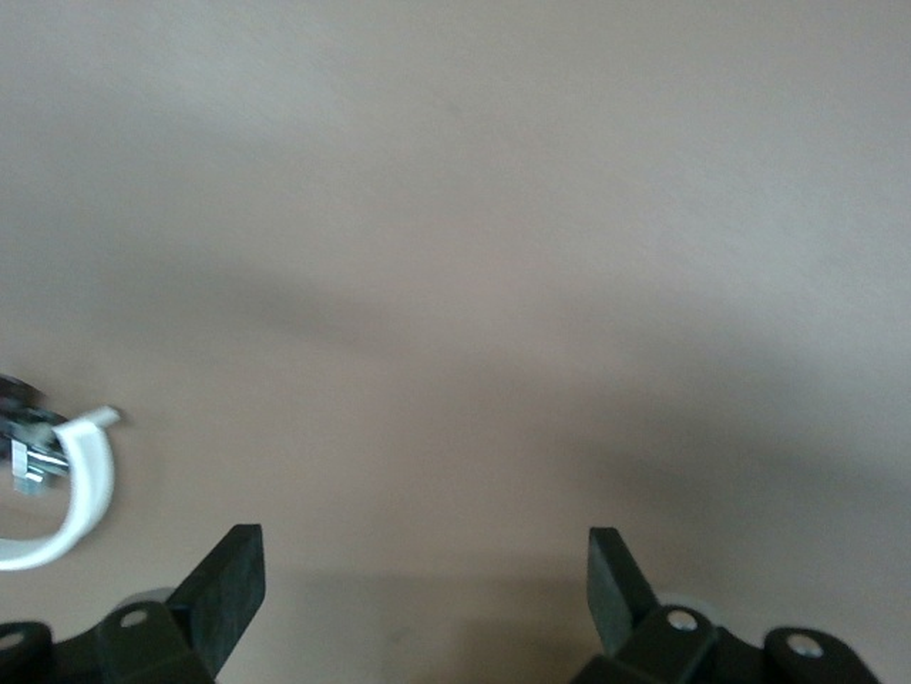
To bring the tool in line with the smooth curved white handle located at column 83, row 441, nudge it left.
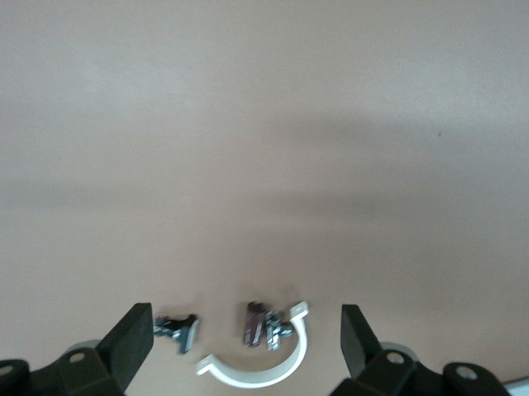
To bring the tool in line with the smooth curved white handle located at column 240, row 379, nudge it left.
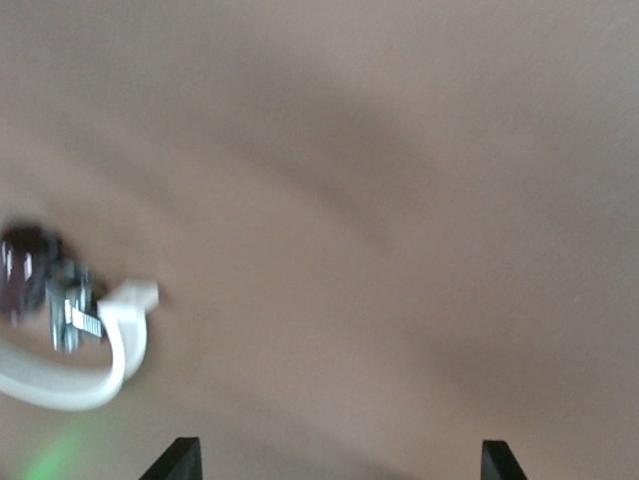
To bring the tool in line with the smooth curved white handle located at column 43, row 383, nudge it left.
